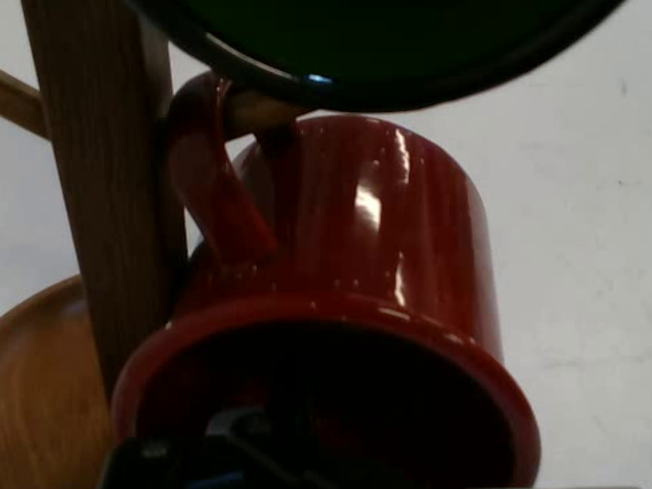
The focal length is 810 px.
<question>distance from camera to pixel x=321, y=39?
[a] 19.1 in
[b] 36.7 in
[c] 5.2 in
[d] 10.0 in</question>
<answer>[c] 5.2 in</answer>
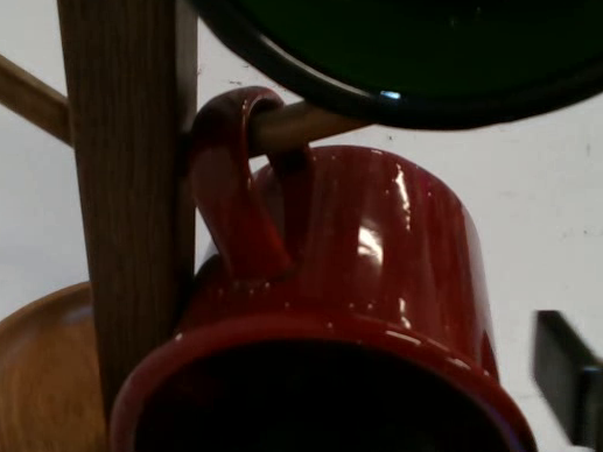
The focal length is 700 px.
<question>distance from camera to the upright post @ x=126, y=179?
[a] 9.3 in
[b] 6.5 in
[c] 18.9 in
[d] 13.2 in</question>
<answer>[b] 6.5 in</answer>
